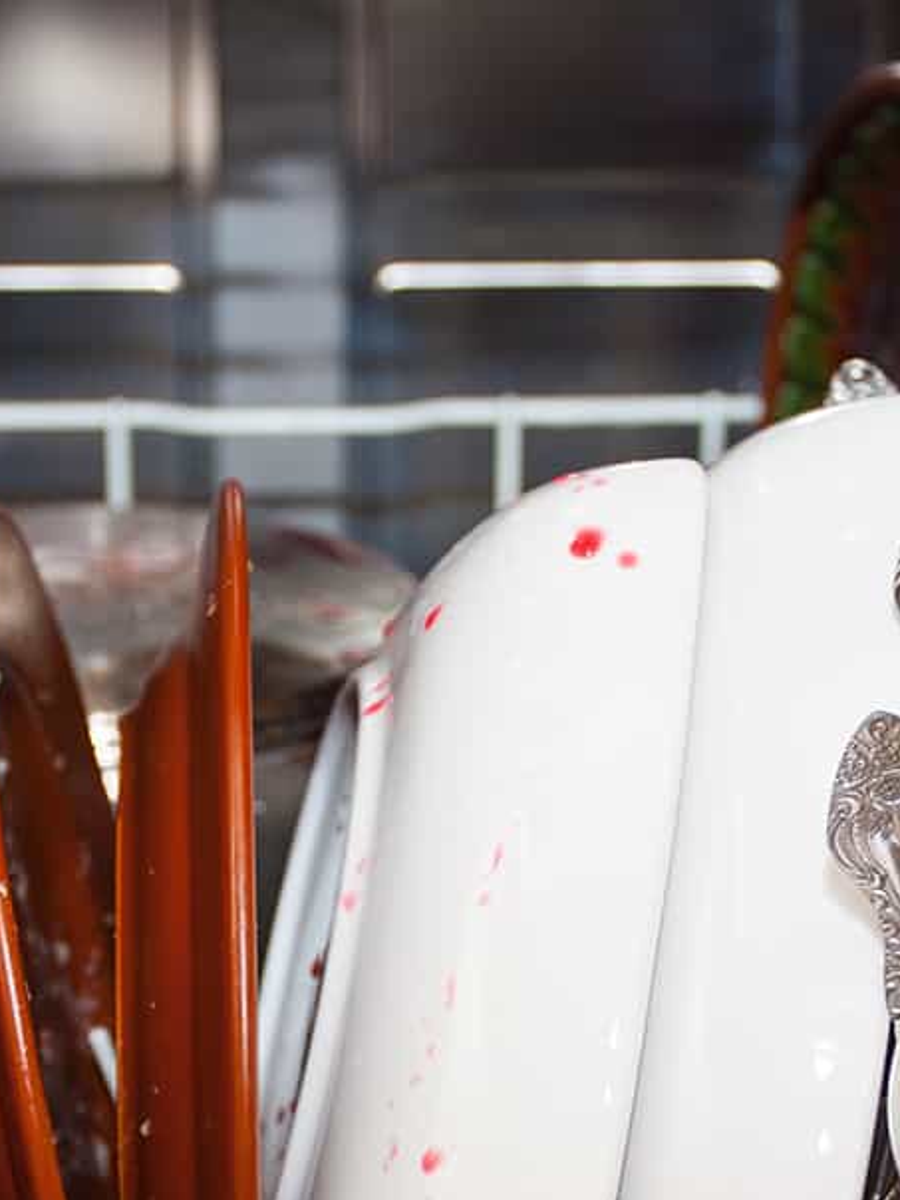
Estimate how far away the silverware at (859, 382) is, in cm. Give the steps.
Endpoints: (824, 401), (899, 387)
Actual size: about 2.2 cm
Size in pixels = sqrt((899 - 824)^2 + (401 - 387)^2) = 76 px
Focal length: about 2280 px
Distance from the camera = focal length * actual size / size in pixels = 2280 * 2.2 / 76 = 66.0 cm
